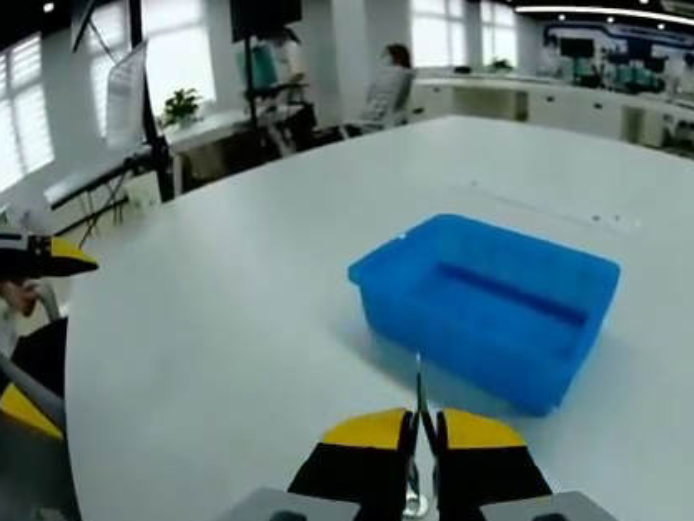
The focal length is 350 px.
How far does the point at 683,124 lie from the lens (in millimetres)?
2465

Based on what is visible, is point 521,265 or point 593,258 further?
point 521,265

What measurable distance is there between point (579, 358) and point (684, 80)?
5.614 meters

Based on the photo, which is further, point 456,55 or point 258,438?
point 456,55

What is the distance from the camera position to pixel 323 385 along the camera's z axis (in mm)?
233

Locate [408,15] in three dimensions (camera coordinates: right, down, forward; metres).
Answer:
(0.658, -3.240, 3.804)

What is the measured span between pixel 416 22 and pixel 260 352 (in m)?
5.901

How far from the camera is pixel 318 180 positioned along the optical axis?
625 millimetres

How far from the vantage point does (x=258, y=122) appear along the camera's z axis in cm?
205.9

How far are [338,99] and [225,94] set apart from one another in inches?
66.99

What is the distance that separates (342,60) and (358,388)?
4.775m

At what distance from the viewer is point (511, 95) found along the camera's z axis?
336.4cm

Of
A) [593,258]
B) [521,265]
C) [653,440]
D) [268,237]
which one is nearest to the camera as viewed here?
[653,440]

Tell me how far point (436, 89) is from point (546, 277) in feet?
11.023

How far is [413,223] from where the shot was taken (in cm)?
41.9

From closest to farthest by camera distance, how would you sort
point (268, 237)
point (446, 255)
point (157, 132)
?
point (446, 255)
point (268, 237)
point (157, 132)

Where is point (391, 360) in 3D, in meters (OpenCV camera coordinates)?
(0.030, 0.071, 0.243)

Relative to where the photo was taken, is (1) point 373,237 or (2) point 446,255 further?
(1) point 373,237

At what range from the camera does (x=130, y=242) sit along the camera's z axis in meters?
0.529

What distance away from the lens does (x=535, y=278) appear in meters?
0.255

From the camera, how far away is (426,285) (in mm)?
305

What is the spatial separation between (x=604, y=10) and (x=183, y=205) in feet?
20.574

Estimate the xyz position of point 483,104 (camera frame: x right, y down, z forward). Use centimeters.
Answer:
(137.2, -164.2, 320.6)
